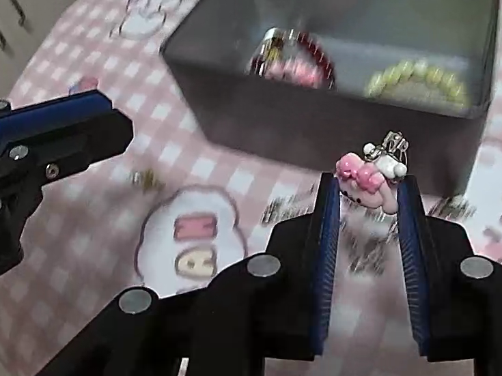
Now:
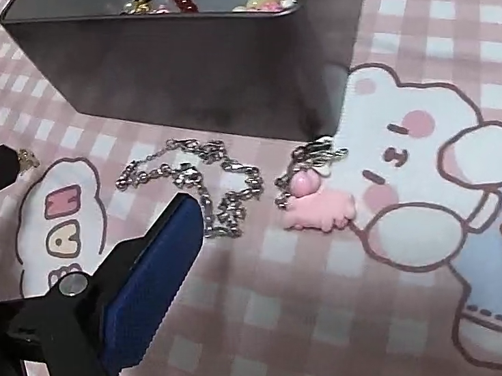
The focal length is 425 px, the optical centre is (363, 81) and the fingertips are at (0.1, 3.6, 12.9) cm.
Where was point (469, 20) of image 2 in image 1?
out of view
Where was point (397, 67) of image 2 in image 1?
out of view
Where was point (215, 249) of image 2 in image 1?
[359, 283]
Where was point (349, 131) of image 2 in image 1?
[475, 193]
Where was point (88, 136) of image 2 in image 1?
[223, 169]
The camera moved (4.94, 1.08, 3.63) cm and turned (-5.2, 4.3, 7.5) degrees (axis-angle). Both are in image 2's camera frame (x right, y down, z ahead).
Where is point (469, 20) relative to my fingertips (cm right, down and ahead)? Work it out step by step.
In image 1: out of view, so can't triangulate
Depth ≈ 19.4 cm
Right of the camera ≈ 5.0 cm
Down from the camera ≈ -2.9 cm
From the fingertips = (right, down, depth) − fingertips = (5.0, -2.9, 19.4) − (0.1, 3.6, 12.9) = (4.9, -6.5, 6.5) cm
Is that point where the fingertips would close? no
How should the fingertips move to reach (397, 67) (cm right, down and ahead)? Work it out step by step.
In image 1: out of view, so can't triangulate
Depth ≈ 18.1 cm
Right of the camera = (x − centre x) × depth / focal length = (397 − 363) × 18.1 / 425 = 1.4 cm
Down from the camera = (y − centre y) × depth / focal length = (67 − 81) × 18.1 / 425 = -0.6 cm
From the fingertips = (right, down, depth) − fingertips = (1.4, -0.6, 18.1) − (0.1, 3.6, 12.9) = (1.3, -4.2, 5.2) cm
Is that point where the fingertips would close? no
